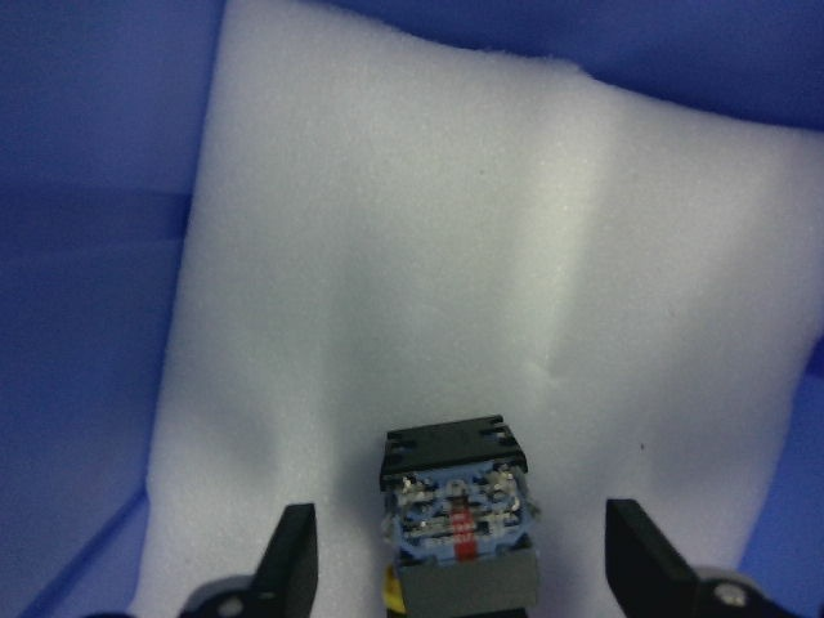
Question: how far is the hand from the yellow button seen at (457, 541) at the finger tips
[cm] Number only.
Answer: 2.3

